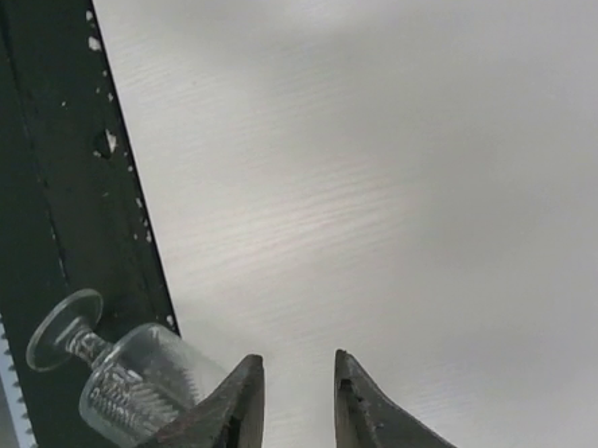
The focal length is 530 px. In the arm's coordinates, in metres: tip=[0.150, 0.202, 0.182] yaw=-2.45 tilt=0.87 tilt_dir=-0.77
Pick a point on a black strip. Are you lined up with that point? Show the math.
Black strip: at (14, 35)
Where the gripper would land, going straight down: (338, 326)
Offset right in the image ≈ -0.211 m
Offset up in the image ≈ 0.186 m
Image right, in the arm's axes = (cos(yaw), sin(yaw)) = (cos(-2.45), sin(-2.45)) = (-0.770, -0.638)
Image up, in the arm's axes = (-sin(yaw), cos(yaw)) = (0.638, -0.770)
Move = offset right · image right + offset up · image up = -0.211 · (-0.770, -0.638) + 0.186 · (0.638, -0.770) = (0.281, -0.009) m
Goal = tip + move = (0.150, 0.202) + (0.281, -0.009) = (0.431, 0.193) m
Distance to move = √(0.281² + (-0.009)²) = 0.281 m
Lined up (within 0.02 m)? 0.281 ≥ 0.02, so no
